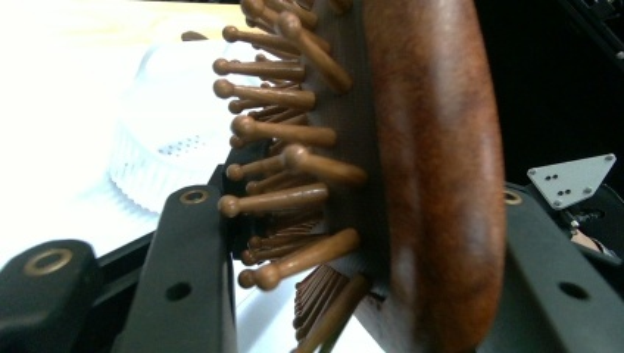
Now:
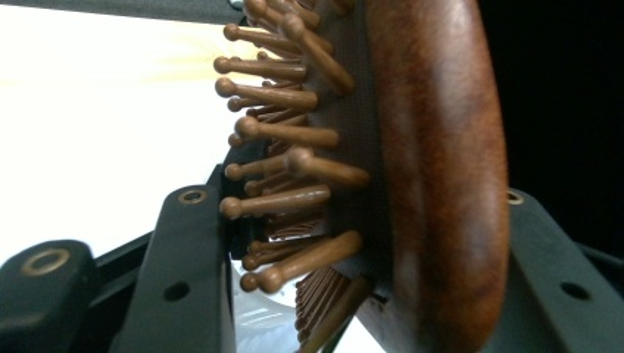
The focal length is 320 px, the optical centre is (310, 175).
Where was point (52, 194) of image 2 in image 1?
out of view
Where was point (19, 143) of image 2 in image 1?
out of view
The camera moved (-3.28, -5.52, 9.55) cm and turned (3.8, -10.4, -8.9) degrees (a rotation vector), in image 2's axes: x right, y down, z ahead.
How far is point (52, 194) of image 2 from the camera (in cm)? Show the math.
In image 1: out of view, so can't triangulate
Estimated depth: about 18.7 cm
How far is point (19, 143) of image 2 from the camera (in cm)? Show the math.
In image 1: out of view, so can't triangulate
Estimated depth: about 19.2 cm
